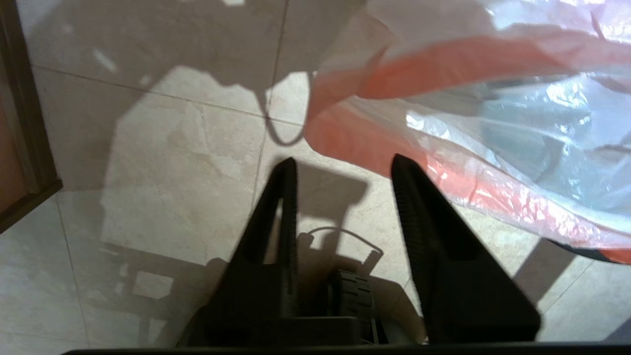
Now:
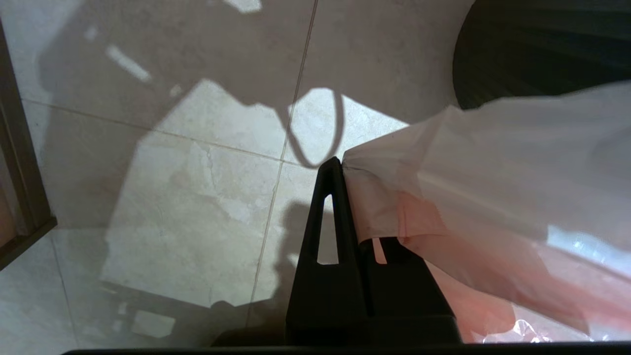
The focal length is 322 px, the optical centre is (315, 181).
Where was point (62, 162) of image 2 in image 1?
[68, 125]
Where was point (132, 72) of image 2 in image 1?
[133, 38]
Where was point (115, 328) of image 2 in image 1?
[116, 291]
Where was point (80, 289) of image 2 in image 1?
[83, 251]
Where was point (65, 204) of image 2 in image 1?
[71, 166]
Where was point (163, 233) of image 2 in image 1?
[162, 192]
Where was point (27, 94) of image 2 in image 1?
[36, 61]
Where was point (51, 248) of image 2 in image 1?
[56, 211]
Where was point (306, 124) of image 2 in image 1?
[288, 83]
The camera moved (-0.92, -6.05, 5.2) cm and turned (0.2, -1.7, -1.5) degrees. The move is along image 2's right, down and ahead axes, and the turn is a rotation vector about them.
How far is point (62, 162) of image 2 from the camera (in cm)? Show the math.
Match in image 1: (68, 125)
Lens distortion: small
With the camera's turn undone = (68, 125) rotated by (-0.2, 1.7, 1.5) degrees = (84, 121)
Disparity in y = 121 − 162 = -41 px
Pixels from centre = 121 − 181 = -60 px
Depth = (focal length × move down − pixels from centre × move ahead) / disparity = (322 × (-6.05) − (-60) × 5.2) / (-41) = (-1948.1 − (-312)) / (-41) = -1636.1 / (-41) = 39.9 cm
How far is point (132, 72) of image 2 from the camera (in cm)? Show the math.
Match in image 1: (133, 38)
Lens distortion: small
With the camera's turn undone = (133, 38) rotated by (-0.2, 1.7, 1.5) degrees = (149, 37)
Disparity in y = 37 − 72 = -35 px
Pixels from centre = 37 − 181 = -144 px
Depth = (focal length × move down − pixels from centre × move ahead) / disparity = (322 × (-6.05) − (-144) × 5.2) / (-35) = (-1948.1 − (-748.8)) / (-35) = -1199.3 / (-35) = 34.3 cm
